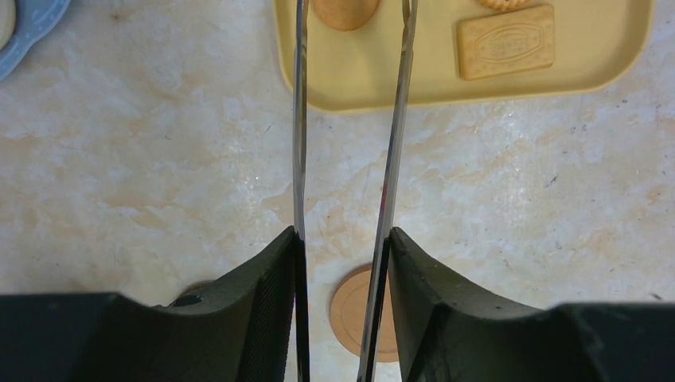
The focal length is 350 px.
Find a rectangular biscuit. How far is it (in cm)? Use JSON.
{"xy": [505, 41], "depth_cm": 20.8}
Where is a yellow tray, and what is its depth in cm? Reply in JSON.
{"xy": [603, 27], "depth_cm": 21.0}
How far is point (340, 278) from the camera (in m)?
0.273
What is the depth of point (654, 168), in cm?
23.6
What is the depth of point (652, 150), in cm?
23.2
